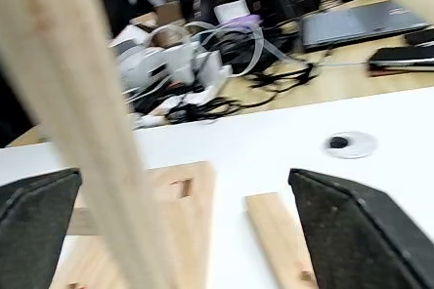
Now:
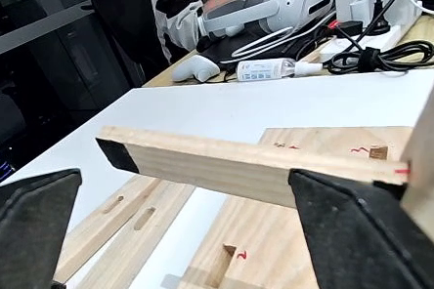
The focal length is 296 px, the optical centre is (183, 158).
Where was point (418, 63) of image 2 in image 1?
[223, 113]
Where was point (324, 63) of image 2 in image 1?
[165, 116]
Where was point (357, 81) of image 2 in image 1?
[185, 128]
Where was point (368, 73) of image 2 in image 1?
[193, 122]
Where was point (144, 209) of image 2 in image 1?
out of view
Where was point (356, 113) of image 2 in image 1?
[183, 154]
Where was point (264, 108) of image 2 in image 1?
hidden
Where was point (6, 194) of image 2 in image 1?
on the gripper
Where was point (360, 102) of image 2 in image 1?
[186, 145]
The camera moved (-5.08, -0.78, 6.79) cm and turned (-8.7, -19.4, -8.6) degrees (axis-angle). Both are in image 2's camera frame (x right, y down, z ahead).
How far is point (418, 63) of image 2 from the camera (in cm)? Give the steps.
In image 1: (223, 113)
Lens distortion: small
Corrected for the turn = (223, 113) rotated by (8.7, 19.4, 8.6) degrees = (349, 73)
Parallax in x = 349 - 418 = -69 px
Pixels from centre = 349 - 183 = 166 px
Depth = (focal length * move right - pixels from centre * move ahead) / parallax = (296 * (-5.08) - 166 * 6.79) / (-69) = (-1503.68 - 1127.14) / (-69) = -2630.82 / (-69) = 38.1 cm
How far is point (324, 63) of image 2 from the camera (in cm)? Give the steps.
In image 1: (165, 116)
Lens distortion: small
Corrected for the turn = (165, 116) rotated by (8.7, 19.4, 8.6) degrees = (279, 71)
Parallax in x = 279 - 324 = -45 px
Pixels from centre = 279 - 183 = 96 px
Depth = (focal length * move right - pixels from centre * move ahead) / parallax = (296 * (-5.08) - 96 * 6.79) / (-45) = (-1503.68 - 651.84) / (-45) = -2155.52 / (-45) = 47.9 cm
